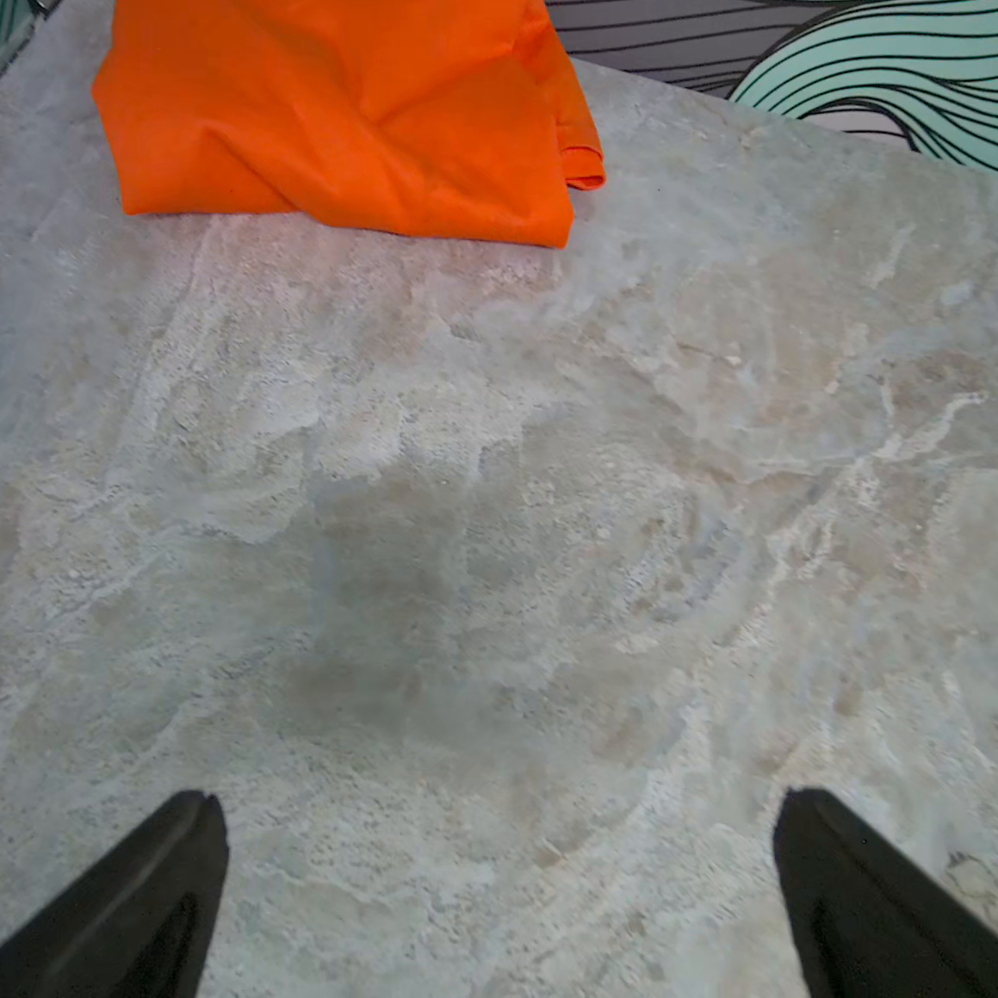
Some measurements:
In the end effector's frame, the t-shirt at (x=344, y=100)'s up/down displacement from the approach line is 4.6 inches up.
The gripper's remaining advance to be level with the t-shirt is 9.8 inches.
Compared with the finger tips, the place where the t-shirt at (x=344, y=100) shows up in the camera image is higher.
